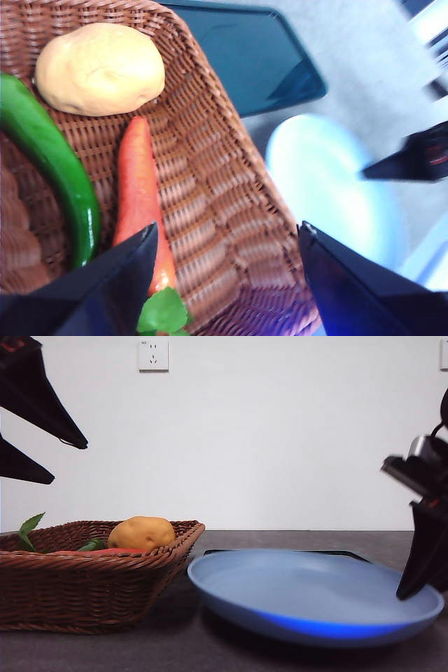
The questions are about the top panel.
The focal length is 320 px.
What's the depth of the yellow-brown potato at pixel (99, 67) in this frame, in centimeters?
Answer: About 21.8 centimeters.
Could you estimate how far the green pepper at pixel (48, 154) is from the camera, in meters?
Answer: About 0.207 meters.
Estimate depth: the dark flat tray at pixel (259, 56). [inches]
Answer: About 17.0 inches.
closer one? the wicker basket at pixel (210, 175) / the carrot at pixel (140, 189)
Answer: The carrot.
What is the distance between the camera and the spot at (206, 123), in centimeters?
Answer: About 27.9 centimeters.
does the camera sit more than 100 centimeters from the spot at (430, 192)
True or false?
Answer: False.
